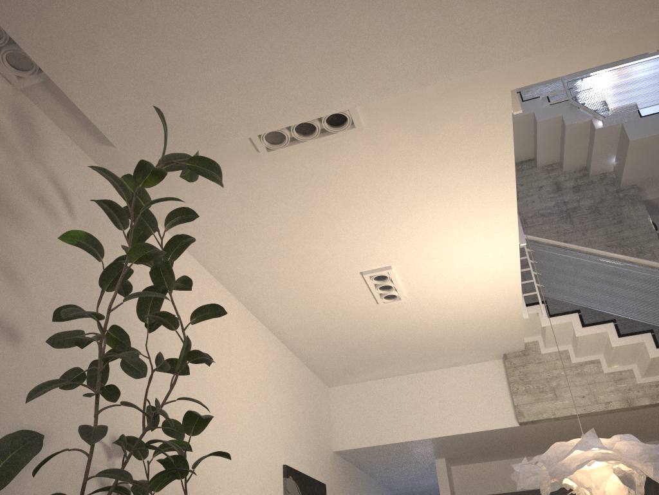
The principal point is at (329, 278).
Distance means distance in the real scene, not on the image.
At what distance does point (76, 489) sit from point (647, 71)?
7341mm

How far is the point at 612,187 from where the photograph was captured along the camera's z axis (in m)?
7.33

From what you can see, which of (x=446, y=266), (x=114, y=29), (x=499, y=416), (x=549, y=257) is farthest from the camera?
(x=499, y=416)

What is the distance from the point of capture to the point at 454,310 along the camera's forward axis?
568cm

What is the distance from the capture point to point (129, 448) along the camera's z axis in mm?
3134

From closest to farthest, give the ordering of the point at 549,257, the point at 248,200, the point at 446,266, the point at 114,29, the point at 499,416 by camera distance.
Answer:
the point at 114,29 < the point at 248,200 < the point at 446,266 < the point at 549,257 < the point at 499,416

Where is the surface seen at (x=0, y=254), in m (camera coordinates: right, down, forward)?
(-1.53, -0.11, 2.66)

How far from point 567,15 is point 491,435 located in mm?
5262

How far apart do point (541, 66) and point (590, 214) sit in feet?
15.4

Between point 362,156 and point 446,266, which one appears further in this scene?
point 446,266

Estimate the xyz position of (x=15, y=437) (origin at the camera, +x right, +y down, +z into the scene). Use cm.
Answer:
(-97, 49, 176)

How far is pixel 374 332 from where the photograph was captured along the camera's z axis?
602 centimetres

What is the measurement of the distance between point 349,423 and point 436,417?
1.10 metres

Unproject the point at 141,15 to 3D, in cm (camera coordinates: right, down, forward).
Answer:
(-84, -117, 254)

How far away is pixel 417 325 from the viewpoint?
5.93 metres

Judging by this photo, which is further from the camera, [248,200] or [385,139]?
[248,200]

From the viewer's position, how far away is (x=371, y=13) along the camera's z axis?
260cm

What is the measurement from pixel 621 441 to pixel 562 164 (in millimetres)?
4744

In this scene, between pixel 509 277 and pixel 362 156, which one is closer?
pixel 362 156

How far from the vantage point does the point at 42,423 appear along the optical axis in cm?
269

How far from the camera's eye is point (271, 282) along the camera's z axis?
495 centimetres

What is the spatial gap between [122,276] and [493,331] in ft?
15.8

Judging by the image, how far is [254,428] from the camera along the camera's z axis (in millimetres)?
4975
